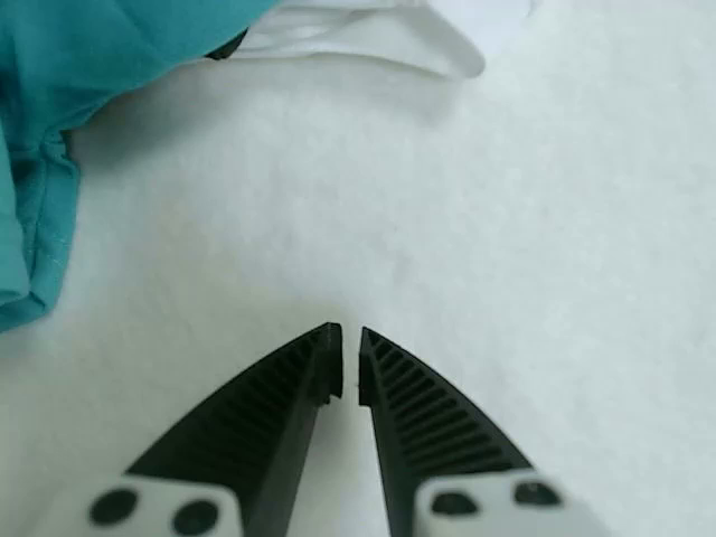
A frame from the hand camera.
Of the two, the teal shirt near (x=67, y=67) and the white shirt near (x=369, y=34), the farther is the white shirt.
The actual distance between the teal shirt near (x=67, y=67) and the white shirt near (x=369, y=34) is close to 0.091 m.
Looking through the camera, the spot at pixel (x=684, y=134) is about 0.169 m away.
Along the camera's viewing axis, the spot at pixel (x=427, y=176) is 0.169 m out.
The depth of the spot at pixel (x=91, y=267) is 0.168 m.
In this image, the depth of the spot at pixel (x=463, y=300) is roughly 0.163 m.
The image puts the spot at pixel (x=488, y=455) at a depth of 0.088 m.
